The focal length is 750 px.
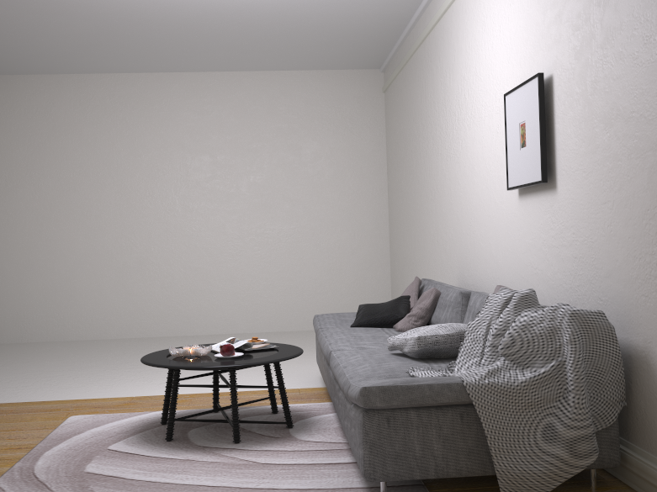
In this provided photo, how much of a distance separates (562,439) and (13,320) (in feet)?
25.0

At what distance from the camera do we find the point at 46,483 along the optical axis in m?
3.43

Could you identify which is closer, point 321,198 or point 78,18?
point 78,18

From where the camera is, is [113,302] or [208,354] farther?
[113,302]

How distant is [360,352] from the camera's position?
13.8 feet

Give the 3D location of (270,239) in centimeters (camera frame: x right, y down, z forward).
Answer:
(-71, -8, 916)

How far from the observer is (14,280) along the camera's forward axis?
8.92 m

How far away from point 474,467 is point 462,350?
63cm

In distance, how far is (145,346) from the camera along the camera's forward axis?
8186 millimetres

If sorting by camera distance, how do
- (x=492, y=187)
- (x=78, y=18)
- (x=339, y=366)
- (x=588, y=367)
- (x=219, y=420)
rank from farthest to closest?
(x=78, y=18) > (x=492, y=187) > (x=219, y=420) > (x=339, y=366) > (x=588, y=367)

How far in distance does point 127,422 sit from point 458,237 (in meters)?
2.87

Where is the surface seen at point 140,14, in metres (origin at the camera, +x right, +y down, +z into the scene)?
(-1.71, -2.11, 6.77)

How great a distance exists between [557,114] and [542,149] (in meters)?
0.19

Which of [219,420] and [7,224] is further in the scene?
[7,224]

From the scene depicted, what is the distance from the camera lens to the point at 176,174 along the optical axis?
9.07 meters

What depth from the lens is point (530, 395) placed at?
2982 millimetres

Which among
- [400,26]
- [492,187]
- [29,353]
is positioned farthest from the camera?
[29,353]

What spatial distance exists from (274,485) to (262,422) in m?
1.06

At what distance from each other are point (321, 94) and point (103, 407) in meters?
5.29

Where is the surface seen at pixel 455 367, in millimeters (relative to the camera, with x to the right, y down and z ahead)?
(587, 564, 3452)

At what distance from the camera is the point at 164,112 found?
356 inches

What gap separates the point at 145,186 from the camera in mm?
9037

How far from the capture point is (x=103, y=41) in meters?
7.61
